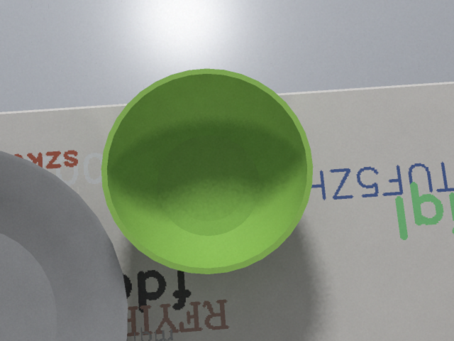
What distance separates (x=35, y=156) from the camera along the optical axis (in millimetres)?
434

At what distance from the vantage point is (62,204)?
40.7 cm

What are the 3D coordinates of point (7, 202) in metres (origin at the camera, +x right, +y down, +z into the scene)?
(-0.123, 0.018, 0.415)

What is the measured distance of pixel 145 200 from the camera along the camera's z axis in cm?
41.7

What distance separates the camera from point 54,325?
16.01 inches

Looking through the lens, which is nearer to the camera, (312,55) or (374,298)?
(374,298)

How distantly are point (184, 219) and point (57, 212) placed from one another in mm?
71

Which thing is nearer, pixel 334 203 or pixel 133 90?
pixel 334 203

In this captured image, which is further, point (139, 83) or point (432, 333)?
point (139, 83)

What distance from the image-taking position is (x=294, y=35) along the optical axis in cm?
142.3

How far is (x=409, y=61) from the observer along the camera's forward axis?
141.2 centimetres

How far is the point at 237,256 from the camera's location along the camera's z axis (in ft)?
1.303

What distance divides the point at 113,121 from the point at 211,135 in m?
0.059

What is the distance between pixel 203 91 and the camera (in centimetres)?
41.6

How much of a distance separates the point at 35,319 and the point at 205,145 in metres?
0.136

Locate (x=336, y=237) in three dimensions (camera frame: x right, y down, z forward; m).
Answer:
(0.063, 0.038, 0.424)

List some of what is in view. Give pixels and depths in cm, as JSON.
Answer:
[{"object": "bowl", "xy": [207, 171], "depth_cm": 42.9}]

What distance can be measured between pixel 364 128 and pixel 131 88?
3.271ft
